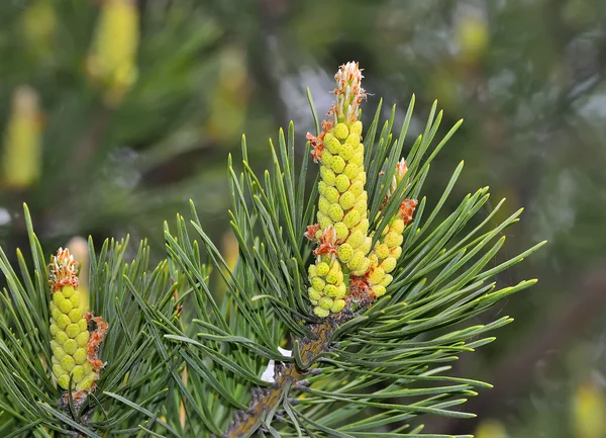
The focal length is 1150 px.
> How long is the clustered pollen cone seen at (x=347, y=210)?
approx. 53 mm
